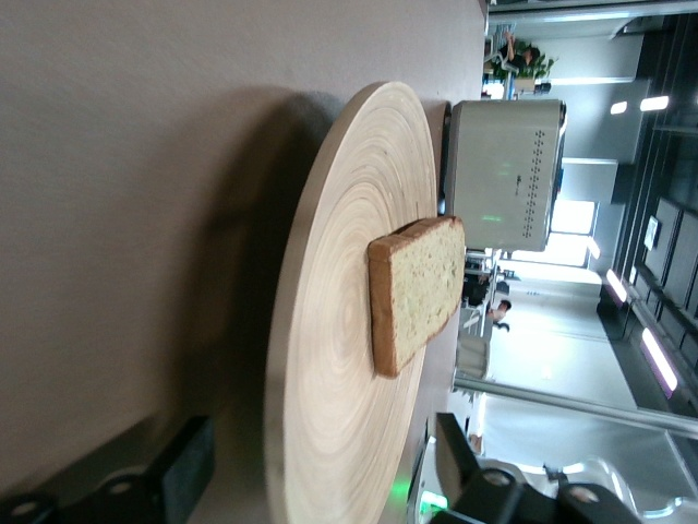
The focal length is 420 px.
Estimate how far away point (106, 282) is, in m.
0.122
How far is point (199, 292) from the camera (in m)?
0.158
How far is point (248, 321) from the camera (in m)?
0.192
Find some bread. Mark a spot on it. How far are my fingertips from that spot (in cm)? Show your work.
Where the fingertips would meet: pixel (325, 426), depth ≈ 16.4 cm
Bread: pixel (416, 262), depth ≈ 30.2 cm
Ahead = object depth − fingertip depth = 30.2 − 16.4 = 13.8 cm
Right of the fingertips ≈ 5.6 cm
Down from the fingertips ≈ -6.5 cm
Total distance = √(ahead² + right² + down²) = √(13.8² + 5.6² + (-6.5)²) = 16.2 cm
